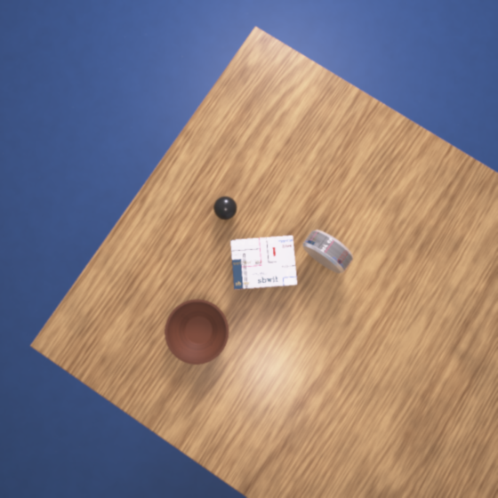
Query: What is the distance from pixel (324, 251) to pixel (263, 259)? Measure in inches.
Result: 4 in
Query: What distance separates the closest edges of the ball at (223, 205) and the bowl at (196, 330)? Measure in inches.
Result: 6 in
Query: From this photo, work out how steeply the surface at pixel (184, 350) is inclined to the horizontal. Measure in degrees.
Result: 46 degrees
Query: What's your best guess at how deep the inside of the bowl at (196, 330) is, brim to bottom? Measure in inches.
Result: 1 in
